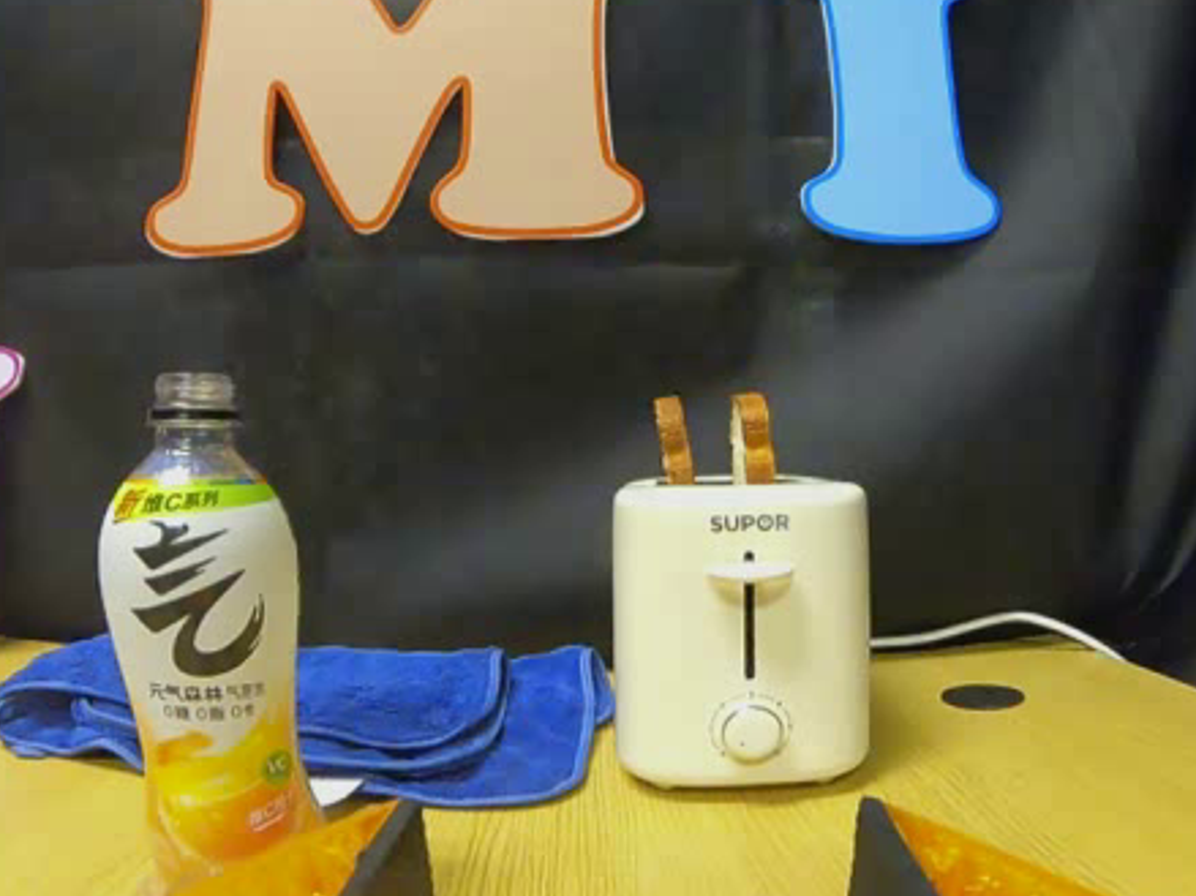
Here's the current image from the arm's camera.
1. Need depth of the white toaster seen at 736,559 from the camera. In inches, please.
16.0 in.
2. width of the white toaster seen at 736,559 (inches)?
5.0 in.
